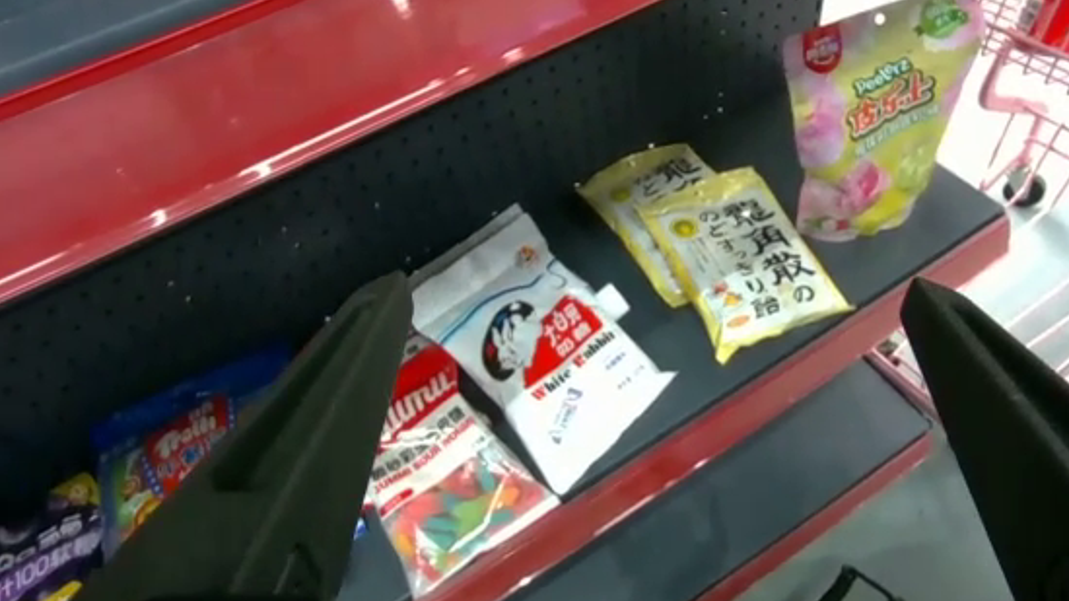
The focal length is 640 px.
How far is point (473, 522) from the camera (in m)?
0.491
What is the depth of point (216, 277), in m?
0.527
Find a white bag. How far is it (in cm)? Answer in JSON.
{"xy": [554, 353], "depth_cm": 53.7}
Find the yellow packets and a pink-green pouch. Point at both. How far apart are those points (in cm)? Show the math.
Yellow packets: at (751, 269), depth ≈ 57.9 cm
Pink-green pouch: at (869, 109), depth ≈ 53.1 cm
Offset across the image ≈ 15.6 cm
Depth offset = 57.9 - 53.1 = 4.8 cm
Distance = √(offset across the image² + depth offset²) = √(15.6² + 4.8²) = 16.3 cm
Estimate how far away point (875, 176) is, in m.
0.570
